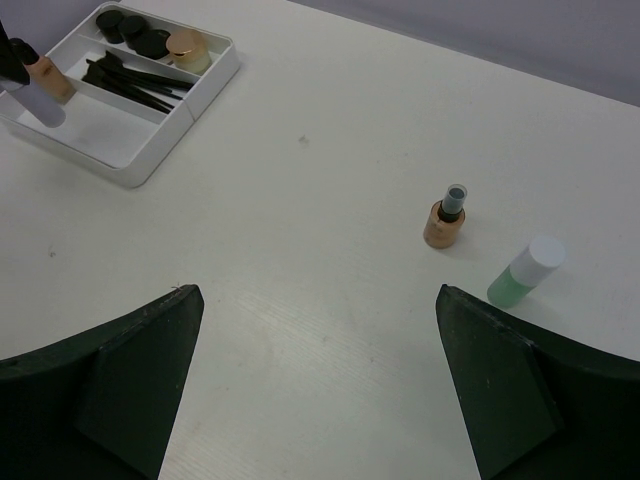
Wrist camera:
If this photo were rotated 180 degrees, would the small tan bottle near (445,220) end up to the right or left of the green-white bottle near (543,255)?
Right
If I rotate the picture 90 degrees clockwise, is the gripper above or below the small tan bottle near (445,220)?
Above
